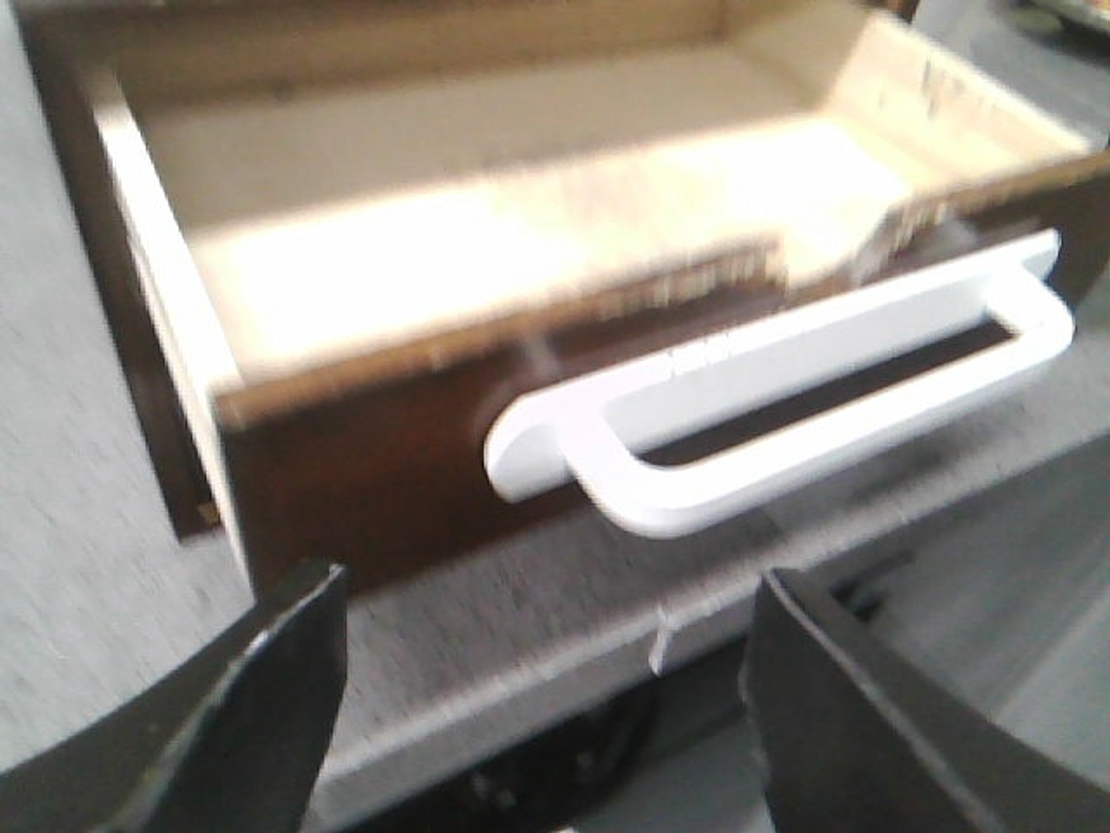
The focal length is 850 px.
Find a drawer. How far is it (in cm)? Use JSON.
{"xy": [375, 224], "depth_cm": 32.1}
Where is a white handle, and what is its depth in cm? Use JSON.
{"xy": [583, 429], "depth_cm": 19.9}
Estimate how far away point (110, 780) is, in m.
0.065
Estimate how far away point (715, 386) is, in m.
0.225
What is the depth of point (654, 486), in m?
0.191
